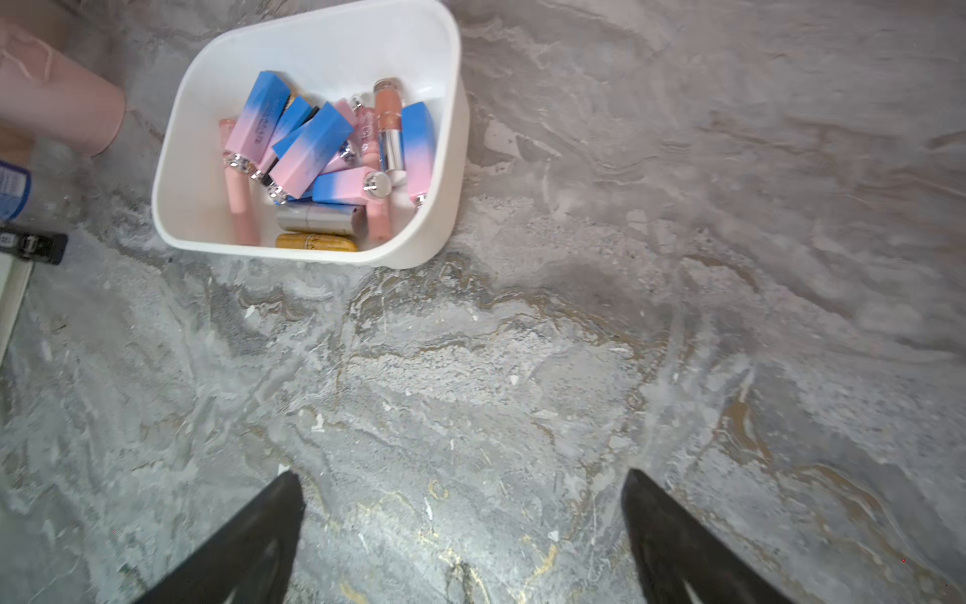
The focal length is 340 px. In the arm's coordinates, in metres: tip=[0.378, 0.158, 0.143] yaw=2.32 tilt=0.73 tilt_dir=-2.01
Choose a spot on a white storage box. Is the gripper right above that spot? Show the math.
White storage box: at (330, 49)
Where the gripper would land: (530, 424)
Error right in the picture ≈ -0.142 m
Error up in the picture ≈ 0.266 m
Picture right, in the arm's axes = (cos(yaw), sin(yaw)) = (cos(2.32), sin(2.32)) = (-0.681, 0.732)
Picture up, in the arm's axes = (-sin(yaw), cos(yaw)) = (-0.732, -0.681)
Move = error right · picture right + error up · picture up = -0.142 · (-0.681, 0.732) + 0.266 · (-0.732, -0.681) = (-0.098, -0.285) m
New position = tip + move = (0.378, 0.158) + (-0.098, -0.285) = (0.280, -0.127) m
Distance to move = √((-0.098)² + (-0.285)²) = 0.301 m
Lined up (within 0.02 m)? 0.301 ≥ 0.02, so no
